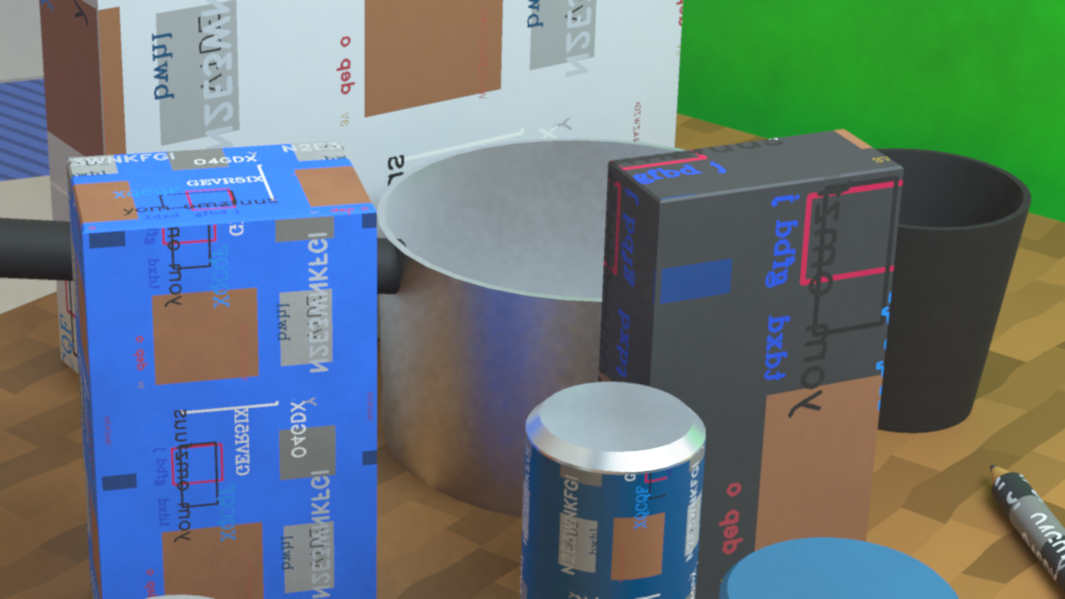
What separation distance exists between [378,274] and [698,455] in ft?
0.806

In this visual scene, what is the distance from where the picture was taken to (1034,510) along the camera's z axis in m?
0.886

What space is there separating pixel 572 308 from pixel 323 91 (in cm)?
18.1

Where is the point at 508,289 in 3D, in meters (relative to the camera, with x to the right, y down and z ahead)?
(-0.009, -0.004, 0.861)

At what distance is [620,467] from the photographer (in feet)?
2.178

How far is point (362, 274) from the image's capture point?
74.8 cm

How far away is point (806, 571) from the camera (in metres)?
0.620

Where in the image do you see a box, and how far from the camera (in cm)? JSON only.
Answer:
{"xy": [227, 372], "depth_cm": 75.1}

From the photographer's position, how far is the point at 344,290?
0.749m

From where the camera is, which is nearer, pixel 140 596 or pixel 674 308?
pixel 674 308

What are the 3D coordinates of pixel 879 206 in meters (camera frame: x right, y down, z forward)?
(0.111, -0.030, 0.746)

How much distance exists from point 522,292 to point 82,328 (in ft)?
0.571

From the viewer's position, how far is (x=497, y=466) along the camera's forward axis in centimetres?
89.3

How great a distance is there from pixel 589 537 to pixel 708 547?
0.109 m

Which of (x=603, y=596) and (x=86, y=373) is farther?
(x=86, y=373)

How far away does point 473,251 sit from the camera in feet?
3.309

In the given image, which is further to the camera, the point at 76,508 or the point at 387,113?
the point at 387,113

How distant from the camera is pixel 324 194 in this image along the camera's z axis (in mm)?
752
